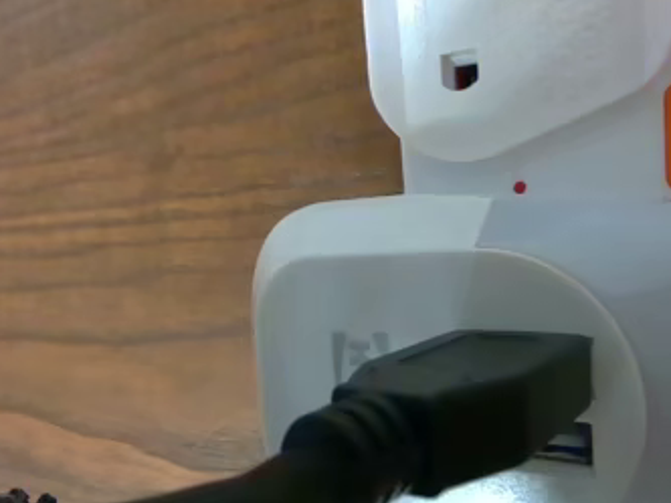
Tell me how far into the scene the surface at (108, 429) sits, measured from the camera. 20.2 centimetres.
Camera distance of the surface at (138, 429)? 19.5 centimetres.
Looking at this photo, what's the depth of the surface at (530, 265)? 7.3 centimetres.
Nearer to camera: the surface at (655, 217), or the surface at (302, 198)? The surface at (655, 217).
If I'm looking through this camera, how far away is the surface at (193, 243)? 17.6 centimetres.
